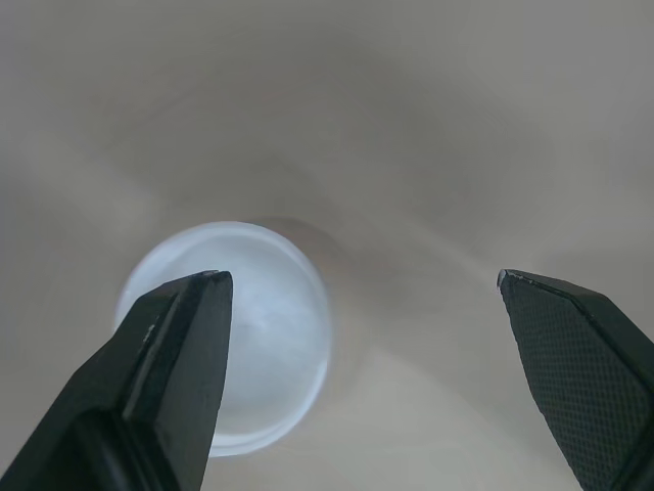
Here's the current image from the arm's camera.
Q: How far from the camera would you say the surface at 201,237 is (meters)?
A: 0.126
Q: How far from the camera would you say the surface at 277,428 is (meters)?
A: 0.112
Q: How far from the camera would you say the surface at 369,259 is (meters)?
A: 0.126
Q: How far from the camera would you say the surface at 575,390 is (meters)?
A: 0.072
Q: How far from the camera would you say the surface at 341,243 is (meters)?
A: 0.126
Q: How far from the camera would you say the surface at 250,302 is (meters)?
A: 0.124
